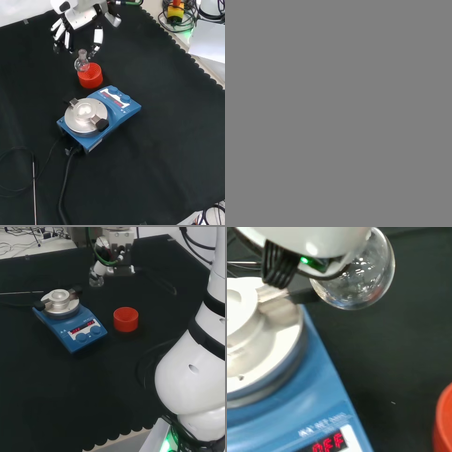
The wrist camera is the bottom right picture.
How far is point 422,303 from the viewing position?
392mm

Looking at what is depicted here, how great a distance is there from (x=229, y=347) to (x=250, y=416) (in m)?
0.064

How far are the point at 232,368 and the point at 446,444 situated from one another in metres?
0.191

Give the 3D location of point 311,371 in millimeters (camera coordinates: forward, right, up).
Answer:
(276, -27, -31)

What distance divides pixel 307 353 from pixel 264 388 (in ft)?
0.184

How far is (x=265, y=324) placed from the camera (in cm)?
27.1

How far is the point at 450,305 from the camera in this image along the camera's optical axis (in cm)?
38.5

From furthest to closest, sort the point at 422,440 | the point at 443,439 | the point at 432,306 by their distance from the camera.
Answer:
the point at 432,306
the point at 422,440
the point at 443,439

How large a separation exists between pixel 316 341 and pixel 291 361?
0.044 metres

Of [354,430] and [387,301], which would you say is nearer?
[354,430]

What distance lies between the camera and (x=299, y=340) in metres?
0.270

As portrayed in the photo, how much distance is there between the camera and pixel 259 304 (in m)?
0.262

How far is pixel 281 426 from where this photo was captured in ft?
0.815

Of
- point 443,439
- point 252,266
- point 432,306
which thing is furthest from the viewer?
point 252,266

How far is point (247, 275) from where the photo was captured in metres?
0.449

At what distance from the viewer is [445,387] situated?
322mm

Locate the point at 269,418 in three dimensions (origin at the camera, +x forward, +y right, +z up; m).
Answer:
(0.253, -0.061, -0.069)

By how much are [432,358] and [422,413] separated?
0.230ft

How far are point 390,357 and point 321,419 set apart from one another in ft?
0.440

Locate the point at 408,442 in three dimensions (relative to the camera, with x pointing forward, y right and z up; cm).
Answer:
(29.3, 7.1, -10.5)

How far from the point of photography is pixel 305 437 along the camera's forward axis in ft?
0.803

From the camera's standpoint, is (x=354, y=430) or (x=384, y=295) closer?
(x=354, y=430)

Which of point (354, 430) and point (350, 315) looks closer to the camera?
point (354, 430)
